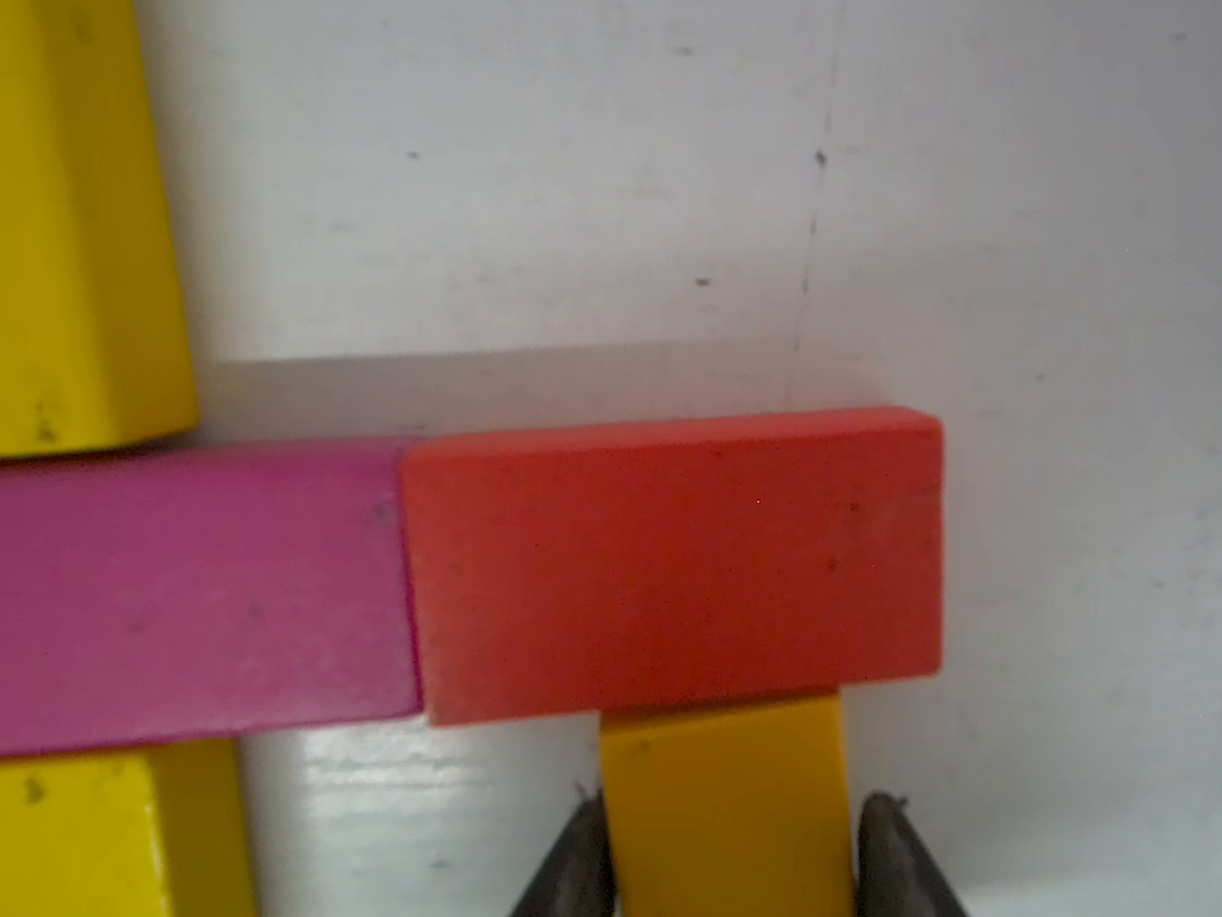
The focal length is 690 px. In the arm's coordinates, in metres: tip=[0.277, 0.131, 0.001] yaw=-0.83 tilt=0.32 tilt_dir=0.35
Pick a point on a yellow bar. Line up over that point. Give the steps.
Yellow bar: pixel (701, 851)
Where the gripper would land: (752, 842)
Offset right in the image ≈ -0.009 m
Offset up in the image ≈ 0.014 m
Image right, in the arm's axes = (cos(yaw), sin(yaw)) = (cos(-0.83), sin(-0.83)) = (0.675, -0.738)
Image up, in the arm's axes = (-sin(yaw), cos(yaw)) = (0.738, 0.675)
Move = offset right · image right + offset up · image up = -0.009 · (0.675, -0.738) + 0.014 · (0.738, 0.675) = (0.004, 0.016) m
New position = tip + move = (0.277, 0.131) + (0.004, 0.016) = (0.281, 0.147) m
Length of the move = √(0.004² + 0.016²) = 0.016 m
Lined up already (within 0.02 m)? 0.016 < 0.02, so yes
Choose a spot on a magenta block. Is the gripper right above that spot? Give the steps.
Magenta block: pixel (166, 594)
Where the gripper would land: (752, 842)
Offset right in the image ≈ -0.061 m
Offset up in the image ≈ 0.040 m
Image right, in the arm's axes = (cos(yaw), sin(yaw)) = (cos(-0.83), sin(-0.83)) = (0.675, -0.738)
Image up, in the arm's axes = (-sin(yaw), cos(yaw)) = (0.738, 0.675)
Move = offset right · image right + offset up · image up = -0.061 · (0.675, -0.738) + 0.040 · (0.738, 0.675) = (-0.012, 0.072) m
New position = tip + move = (0.277, 0.131) + (-0.012, 0.072) = (0.265, 0.203) m
Length of the move = √((-0.012)² + 0.072²) = 0.073 m
Lined up (within 0.02 m)? 0.073 ≥ 0.02, so no
